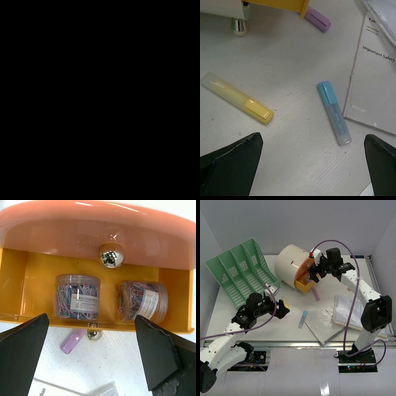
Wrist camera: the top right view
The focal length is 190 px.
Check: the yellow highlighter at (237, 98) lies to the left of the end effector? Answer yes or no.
yes
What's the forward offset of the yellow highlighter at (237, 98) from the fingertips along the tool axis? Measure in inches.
about 4.7 in
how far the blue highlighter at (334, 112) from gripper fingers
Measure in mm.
about 182 mm
